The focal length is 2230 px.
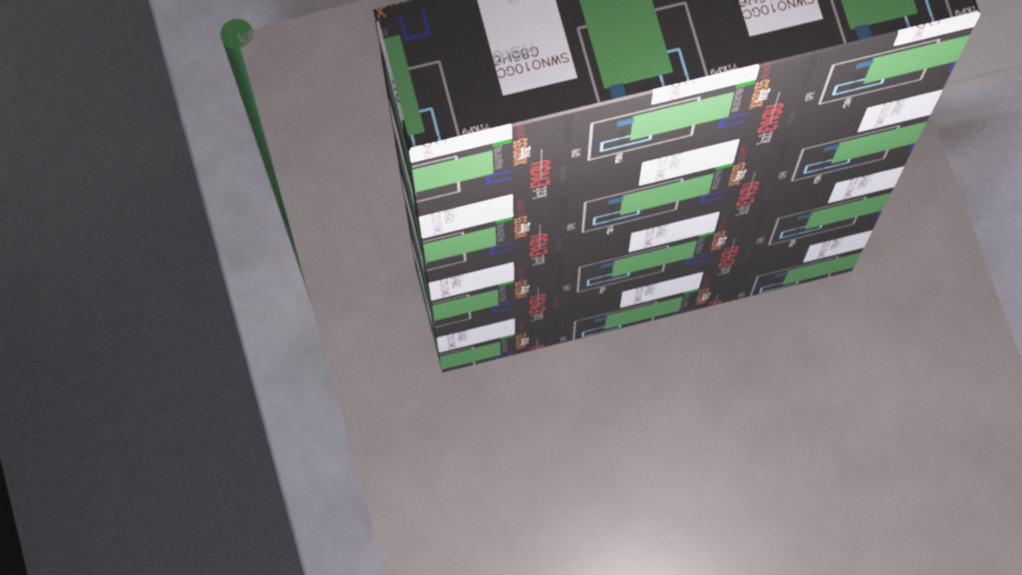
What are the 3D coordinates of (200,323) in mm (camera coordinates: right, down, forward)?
(-338, 40, 2428)

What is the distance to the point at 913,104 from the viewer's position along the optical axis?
2.722 feet

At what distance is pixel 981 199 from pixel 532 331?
67.7cm

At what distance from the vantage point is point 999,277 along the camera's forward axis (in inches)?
64.49

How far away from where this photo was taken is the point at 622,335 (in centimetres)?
104.1

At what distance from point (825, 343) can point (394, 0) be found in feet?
0.877

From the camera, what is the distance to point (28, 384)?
2411mm

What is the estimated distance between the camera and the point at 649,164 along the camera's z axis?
818 millimetres

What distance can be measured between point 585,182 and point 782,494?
25.9 centimetres

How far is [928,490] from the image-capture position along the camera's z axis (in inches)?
40.15

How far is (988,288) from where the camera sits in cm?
104.6

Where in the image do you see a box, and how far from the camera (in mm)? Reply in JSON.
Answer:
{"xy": [646, 152], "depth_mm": 804}

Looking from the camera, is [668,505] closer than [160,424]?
Yes

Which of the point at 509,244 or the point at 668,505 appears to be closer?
the point at 509,244

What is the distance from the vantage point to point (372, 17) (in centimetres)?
108.6

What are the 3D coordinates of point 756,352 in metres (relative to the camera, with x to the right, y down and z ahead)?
(0.114, 0.030, 1.038)

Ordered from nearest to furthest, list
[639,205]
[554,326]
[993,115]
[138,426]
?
1. [639,205]
2. [554,326]
3. [993,115]
4. [138,426]

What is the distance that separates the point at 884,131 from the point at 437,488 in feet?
0.943
